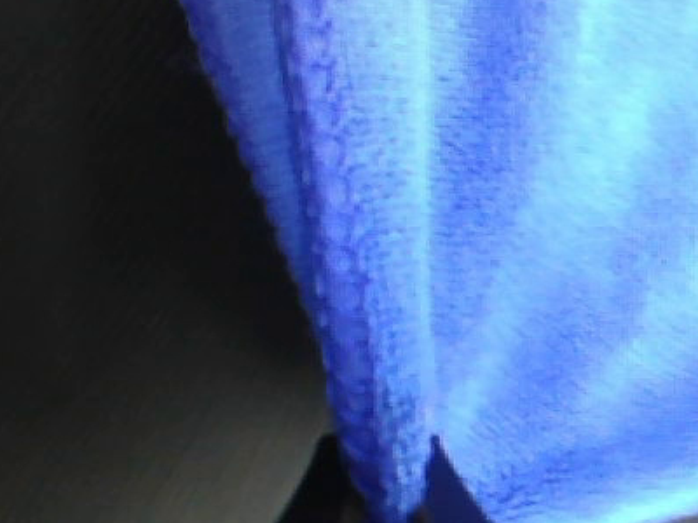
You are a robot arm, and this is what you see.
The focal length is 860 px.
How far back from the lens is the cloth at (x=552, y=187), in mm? Depth: 146 mm.
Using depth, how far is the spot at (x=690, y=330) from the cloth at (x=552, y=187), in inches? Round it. I'd say 2 in.
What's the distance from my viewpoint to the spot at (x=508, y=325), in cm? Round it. Maybe 15 cm.
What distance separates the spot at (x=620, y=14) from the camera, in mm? Roughly 146 mm.
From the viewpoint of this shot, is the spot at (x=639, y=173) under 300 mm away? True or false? True
